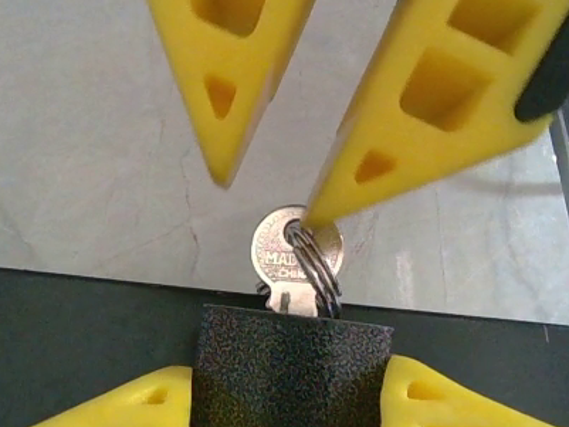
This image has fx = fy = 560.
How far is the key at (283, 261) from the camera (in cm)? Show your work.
Physical size: about 1.6 cm
Edge pixels: (251, 261), (341, 261)
Apparent size = 341 - 251 = 90 px
Distance from the camera = focal length * physical size / apparent size = 560 * 1.6 / 90 = 10.0 cm
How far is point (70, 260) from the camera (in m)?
0.279
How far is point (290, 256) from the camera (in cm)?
9.8
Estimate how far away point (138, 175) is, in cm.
30.6
